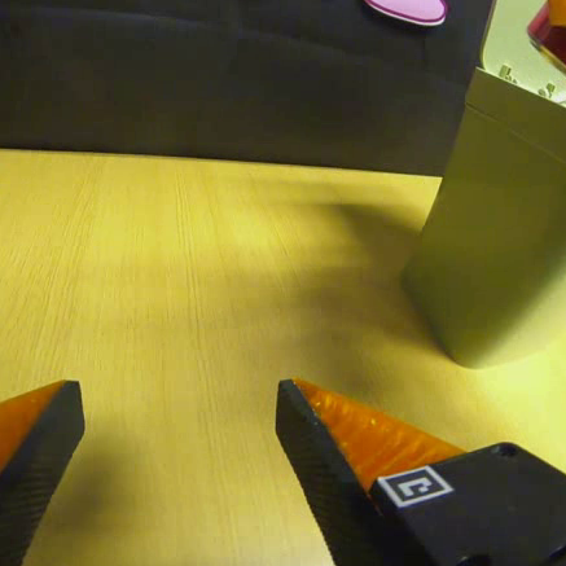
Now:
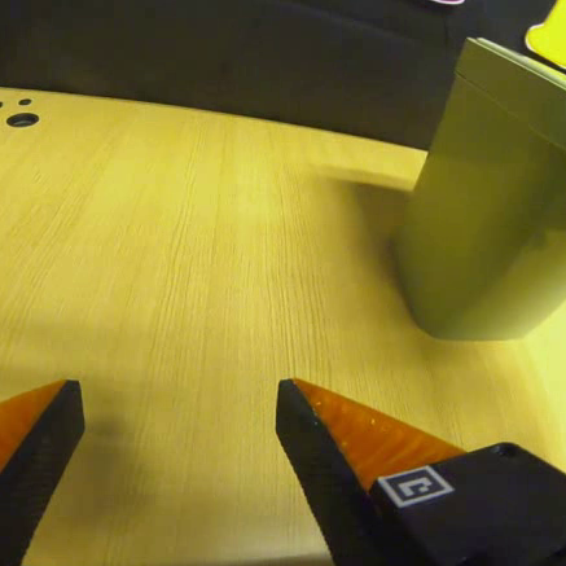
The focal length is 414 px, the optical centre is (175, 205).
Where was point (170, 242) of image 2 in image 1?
[193, 324]
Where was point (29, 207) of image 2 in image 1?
[14, 299]
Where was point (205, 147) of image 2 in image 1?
[190, 200]
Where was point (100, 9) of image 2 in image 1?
[59, 51]
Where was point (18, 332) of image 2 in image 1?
hidden
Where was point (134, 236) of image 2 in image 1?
[150, 322]
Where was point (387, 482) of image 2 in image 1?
on the gripper
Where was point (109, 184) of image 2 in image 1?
[100, 259]
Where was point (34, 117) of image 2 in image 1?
out of view
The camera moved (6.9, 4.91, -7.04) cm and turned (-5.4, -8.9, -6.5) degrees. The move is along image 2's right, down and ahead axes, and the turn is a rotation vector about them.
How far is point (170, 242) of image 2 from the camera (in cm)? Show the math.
Same point in image 1: (193, 324)
Lens distortion: too large to triangulate
Depth by eye ~ 44.9 cm
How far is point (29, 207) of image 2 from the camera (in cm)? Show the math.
Same point in image 1: (14, 299)
Lens distortion: too large to triangulate
Depth by eye ~ 46.9 cm
